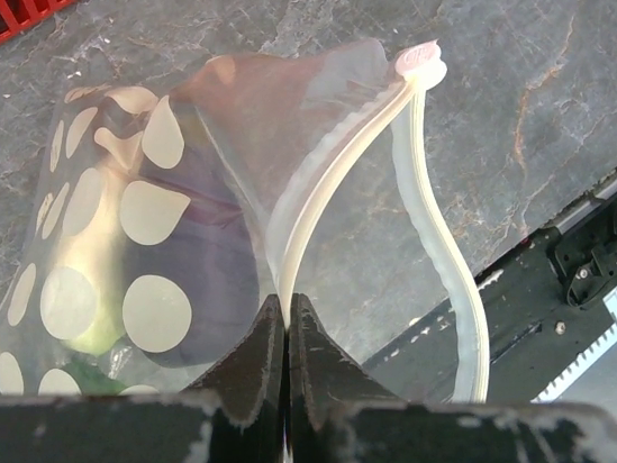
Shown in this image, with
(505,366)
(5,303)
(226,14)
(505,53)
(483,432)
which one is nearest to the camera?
(483,432)

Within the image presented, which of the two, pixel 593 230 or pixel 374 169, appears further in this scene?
pixel 593 230

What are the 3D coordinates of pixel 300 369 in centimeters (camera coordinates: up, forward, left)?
(-2.5, 8.9, 0.2)

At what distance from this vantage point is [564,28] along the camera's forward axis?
1.621 ft

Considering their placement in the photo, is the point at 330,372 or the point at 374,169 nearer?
the point at 330,372

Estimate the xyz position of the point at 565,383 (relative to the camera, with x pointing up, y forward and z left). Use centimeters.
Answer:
(-13.9, 44.4, -23.5)

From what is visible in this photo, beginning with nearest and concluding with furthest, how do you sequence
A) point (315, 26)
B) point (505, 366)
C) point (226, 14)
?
point (226, 14)
point (315, 26)
point (505, 366)

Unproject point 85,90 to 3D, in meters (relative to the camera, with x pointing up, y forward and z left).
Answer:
(0.096, 0.327, 0.152)

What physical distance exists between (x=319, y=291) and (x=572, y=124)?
0.31 metres

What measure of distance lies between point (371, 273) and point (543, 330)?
0.582 feet

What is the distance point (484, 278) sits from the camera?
43.1 centimetres

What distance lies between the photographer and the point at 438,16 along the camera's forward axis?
1.445ft

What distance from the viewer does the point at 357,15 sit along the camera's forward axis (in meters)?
0.41

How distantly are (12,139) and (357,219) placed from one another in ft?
0.82

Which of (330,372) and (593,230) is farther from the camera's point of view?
(593,230)

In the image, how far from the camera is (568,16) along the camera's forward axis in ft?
1.63

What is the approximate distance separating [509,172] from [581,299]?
134mm

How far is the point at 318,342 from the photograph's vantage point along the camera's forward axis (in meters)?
0.10

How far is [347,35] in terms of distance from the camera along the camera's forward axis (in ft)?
1.33

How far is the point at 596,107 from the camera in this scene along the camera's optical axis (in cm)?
49.8

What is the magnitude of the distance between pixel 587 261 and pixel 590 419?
1.591 feet

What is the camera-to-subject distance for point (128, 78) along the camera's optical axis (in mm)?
340

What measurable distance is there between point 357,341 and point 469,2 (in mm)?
325
